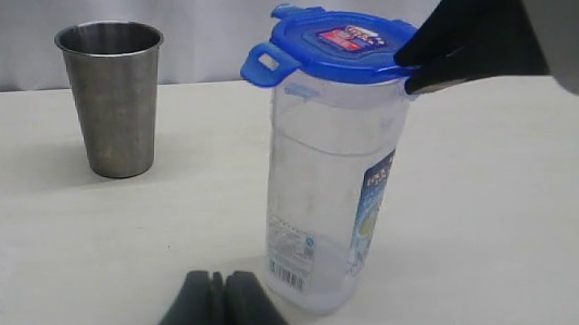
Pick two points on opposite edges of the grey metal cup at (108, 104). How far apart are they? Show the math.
Actual size ≈ 14.2 cm
Edge pixels: (108, 22), (108, 177)
Size in pixels = 177 - 22 = 155 px
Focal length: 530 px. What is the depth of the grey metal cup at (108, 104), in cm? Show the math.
Distance = focal length * actual size / size in pixels = 530 * 14.2 / 155 = 48.6 cm
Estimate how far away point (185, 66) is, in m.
0.686
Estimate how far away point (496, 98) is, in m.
0.690
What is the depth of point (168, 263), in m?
0.409
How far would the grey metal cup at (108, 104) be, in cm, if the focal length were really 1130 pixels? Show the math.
Distance = focal length * actual size / size in pixels = 1130 * 14.2 / 155 = 103.5 cm
